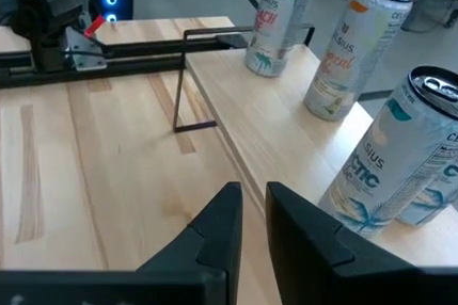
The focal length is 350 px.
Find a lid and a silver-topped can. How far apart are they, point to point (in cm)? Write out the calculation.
Lid: pixel (454, 96), depth ≈ 21.4 cm
Silver-topped can: pixel (437, 112), depth ≈ 20.2 cm
Difference in the image plane ≈ 2.1 cm
Depth difference = 21.4 - 20.2 = 1.2 cm
Distance = sqrt(difference in the image plane^2 + depth difference^2) = sqrt(2.1^2 + 1.2^2) = 2.4 cm
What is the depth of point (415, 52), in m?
2.717
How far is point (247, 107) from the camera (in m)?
0.412
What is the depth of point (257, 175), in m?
0.344
